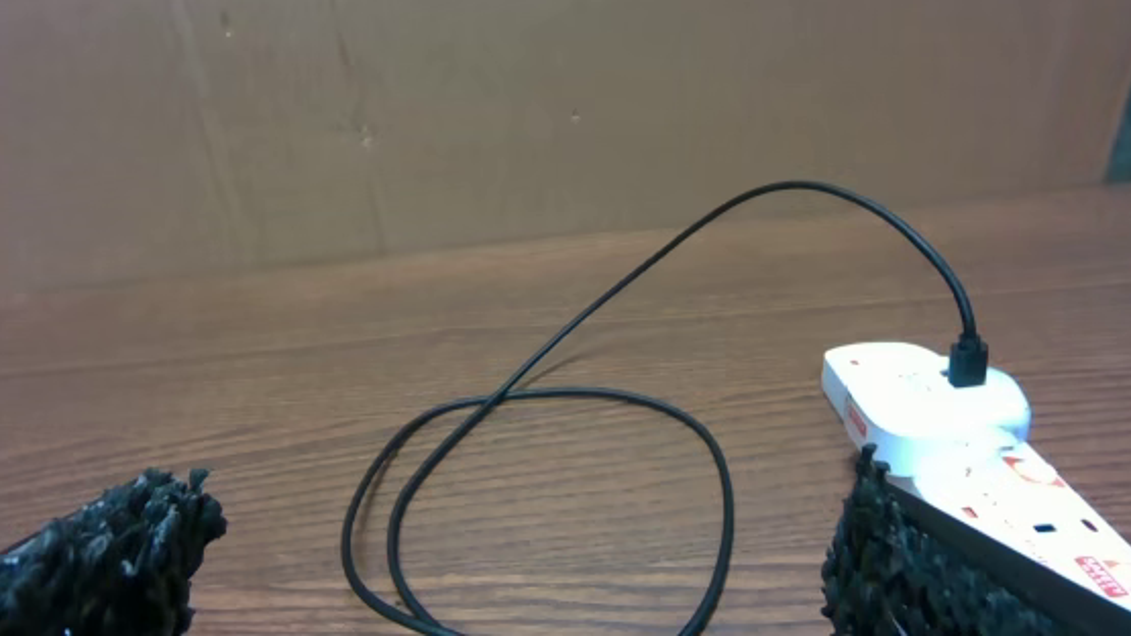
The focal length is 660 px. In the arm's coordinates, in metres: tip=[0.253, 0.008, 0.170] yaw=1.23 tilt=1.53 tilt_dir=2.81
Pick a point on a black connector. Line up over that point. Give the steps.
Black connector: pixel (966, 369)
Spot straight below the gripper: below the picture
Offset right in the picture ≈ 0.177 m
Offset up in the picture ≈ 0.166 m
Picture right, in the arm's axes = (cos(yaw), sin(yaw)) = (cos(1.23), sin(1.23)) = (0.334, 0.942)
Picture up, in the arm's axes = (-sin(yaw), cos(yaw)) = (-0.942, 0.334)
Move = offset right * picture right + offset up * picture up = 0.177 * (0.334, 0.942) + 0.166 * (-0.942, 0.334) = (-0.097, 0.222) m
Goal = tip + move = (0.253, 0.008) + (-0.097, 0.222) = (0.156, 0.230) m
Length of the move = sqrt((-0.097)^2 + 0.222^2) = 0.242 m
Lined up before the move (within 0.02 m)? 0.242 >= 0.02, so no
